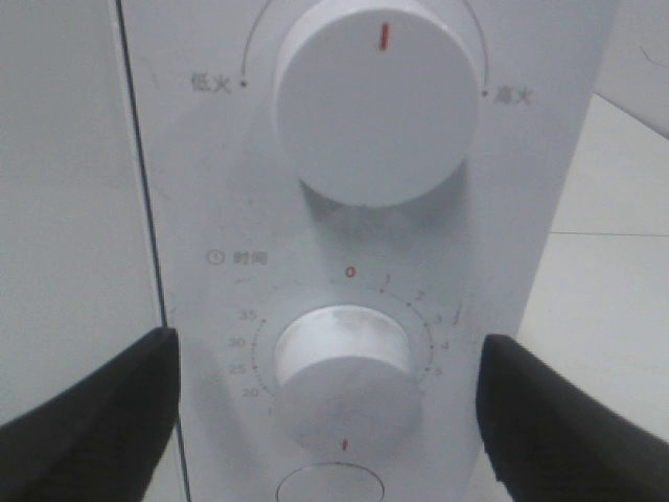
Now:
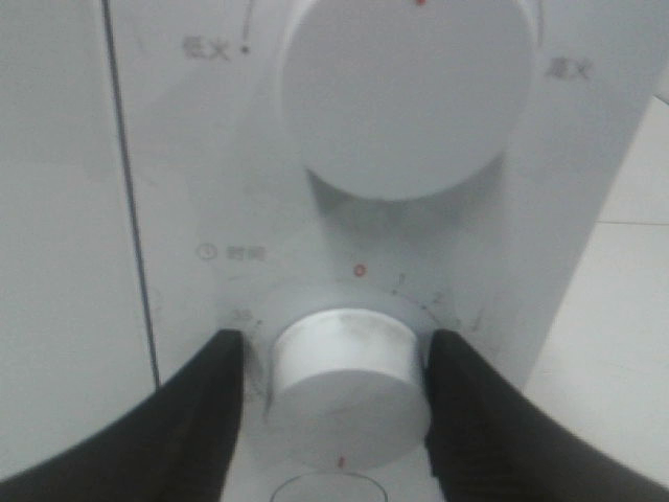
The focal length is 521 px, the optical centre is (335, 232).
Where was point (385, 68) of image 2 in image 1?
[361, 98]
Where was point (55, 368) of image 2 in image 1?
[82, 367]
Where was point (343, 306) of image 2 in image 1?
[337, 305]
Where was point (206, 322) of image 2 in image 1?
[216, 322]
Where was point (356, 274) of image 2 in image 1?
[348, 275]
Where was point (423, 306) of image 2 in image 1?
[408, 303]
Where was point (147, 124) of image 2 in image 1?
[166, 149]
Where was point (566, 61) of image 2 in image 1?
[510, 89]
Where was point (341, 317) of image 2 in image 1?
[335, 312]
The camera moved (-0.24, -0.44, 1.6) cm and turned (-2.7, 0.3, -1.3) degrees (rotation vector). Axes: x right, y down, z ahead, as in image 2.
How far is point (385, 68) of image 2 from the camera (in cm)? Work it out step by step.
Same point in image 1: (361, 98)
Lens distortion: small
Corrected for the turn = (361, 98) rotated by (2.7, -0.3, 1.3) degrees = (362, 72)
Disparity in x = 362 - 385 = -23 px
Pixels from centre = 362 - 335 = 27 px
Depth = (focal length * move right - pixels from centre * move ahead) / disparity = (521 * (-0.24) - 27 * 1.6) / (-23) = (-125.04 - 43.2) / (-23) = -168.24 / (-23) = 7.3 cm
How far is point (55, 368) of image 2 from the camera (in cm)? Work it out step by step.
Same point in image 1: (82, 367)
Lens distortion: small
Corrected for the turn = (82, 367) rotated by (2.7, -0.3, 1.3) degrees = (79, 336)
Disparity in y = 336 - 368 = -32 px
Pixels from centre = 336 - 232 = 104 px
Depth = (focal length * move down - pixels from centre * move ahead) / disparity = (521 * (-0.44) - 104 * 1.6) / (-32) = (-229.24 - 166.4) / (-32) = -395.64 / (-32) = 12.4 cm
